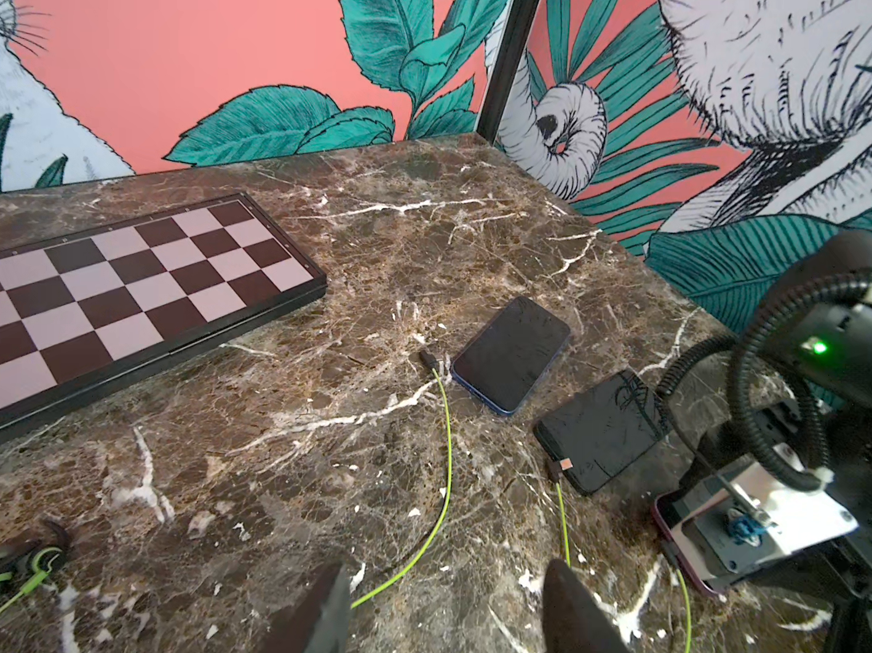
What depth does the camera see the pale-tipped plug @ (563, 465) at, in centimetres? Approx. 34.1 centimetres.
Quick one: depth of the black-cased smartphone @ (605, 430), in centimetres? Approx. 38.2 centimetres.
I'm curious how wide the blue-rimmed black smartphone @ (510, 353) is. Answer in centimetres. Approx. 7.3 centimetres.
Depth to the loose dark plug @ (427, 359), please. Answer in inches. Approx. 15.1 inches.
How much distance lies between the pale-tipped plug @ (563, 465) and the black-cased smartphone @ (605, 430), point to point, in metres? Approx. 0.068 metres.
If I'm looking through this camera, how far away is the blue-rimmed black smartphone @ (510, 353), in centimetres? Approx. 41.2 centimetres.
